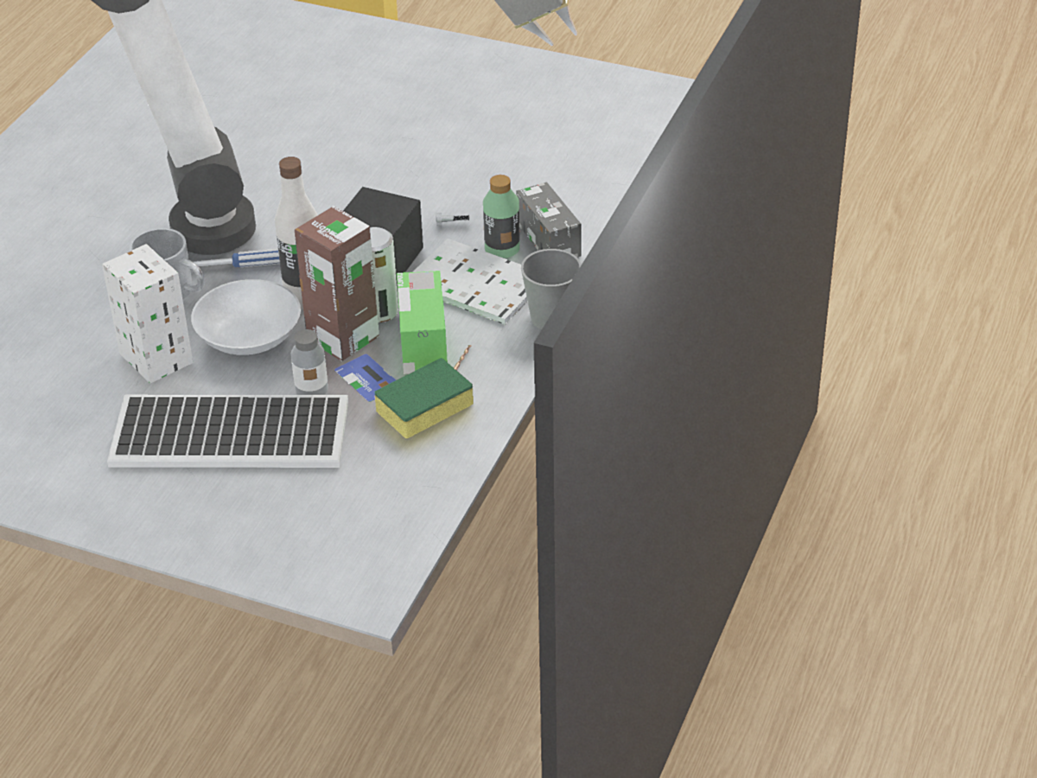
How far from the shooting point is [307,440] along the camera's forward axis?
259.1cm

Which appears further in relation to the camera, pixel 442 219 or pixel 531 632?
pixel 531 632

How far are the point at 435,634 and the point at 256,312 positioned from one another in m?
0.702

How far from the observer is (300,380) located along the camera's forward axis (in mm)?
2659

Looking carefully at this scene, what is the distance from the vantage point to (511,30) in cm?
463.7

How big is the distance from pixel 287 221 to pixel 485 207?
0.987ft

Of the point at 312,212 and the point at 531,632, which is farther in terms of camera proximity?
the point at 531,632

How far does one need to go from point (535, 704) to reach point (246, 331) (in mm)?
781

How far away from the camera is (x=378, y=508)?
2.518 metres

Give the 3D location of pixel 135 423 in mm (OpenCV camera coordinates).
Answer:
(-505, 45, 2625)

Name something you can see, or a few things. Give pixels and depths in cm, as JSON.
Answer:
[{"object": "screwdriver", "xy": [246, 258], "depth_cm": 288.5}, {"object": "book", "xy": [478, 281], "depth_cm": 284.5}]

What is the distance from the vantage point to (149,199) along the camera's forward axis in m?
3.031

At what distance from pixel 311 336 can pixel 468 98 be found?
0.741 m

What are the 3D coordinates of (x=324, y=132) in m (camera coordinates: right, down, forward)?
(-0.308, -0.407, 3.158)

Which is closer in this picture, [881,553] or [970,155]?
[881,553]

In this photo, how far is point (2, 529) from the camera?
251.5cm

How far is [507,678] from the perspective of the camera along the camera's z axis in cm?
316.2

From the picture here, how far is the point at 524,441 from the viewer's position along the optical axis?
357.8 cm
